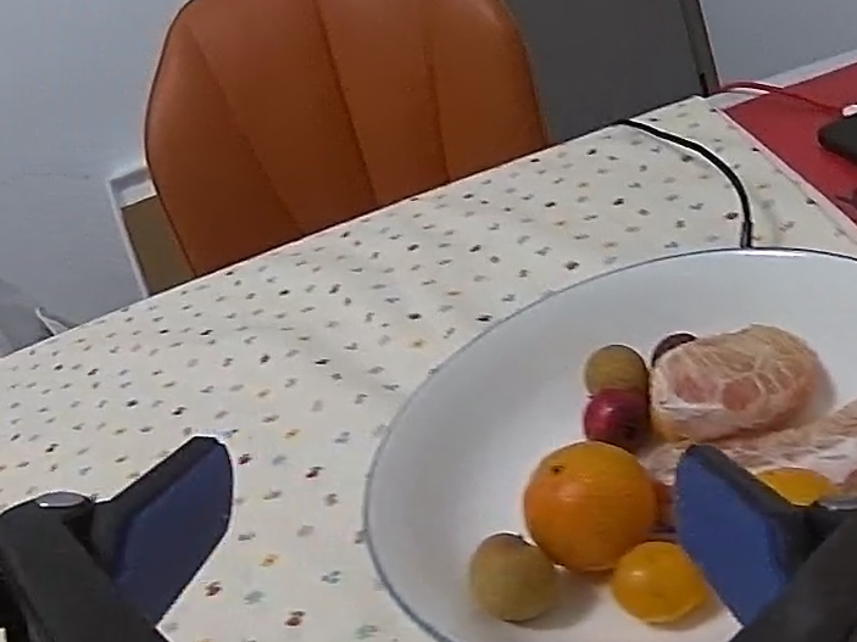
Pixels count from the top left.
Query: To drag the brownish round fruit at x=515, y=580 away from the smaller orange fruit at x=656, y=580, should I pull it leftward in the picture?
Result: yes
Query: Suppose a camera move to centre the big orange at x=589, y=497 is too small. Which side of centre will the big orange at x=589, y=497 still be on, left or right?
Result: right
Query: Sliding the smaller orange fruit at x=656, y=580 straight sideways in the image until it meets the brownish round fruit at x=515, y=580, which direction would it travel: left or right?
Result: left
